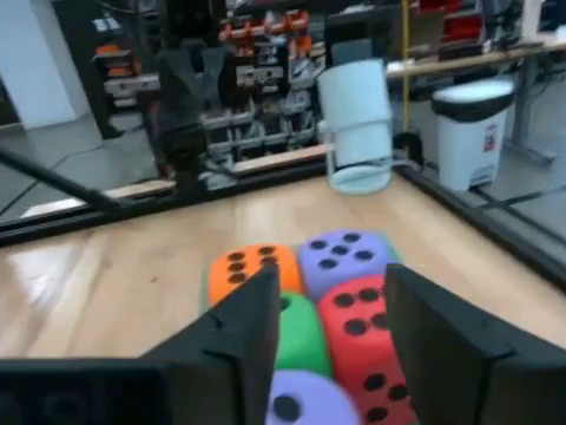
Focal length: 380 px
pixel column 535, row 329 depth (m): 0.3
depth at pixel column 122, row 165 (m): 3.3
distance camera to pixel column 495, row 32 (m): 2.3
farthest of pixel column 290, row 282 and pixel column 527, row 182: pixel column 527, row 182
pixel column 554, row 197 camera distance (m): 2.0
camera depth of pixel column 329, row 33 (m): 2.1
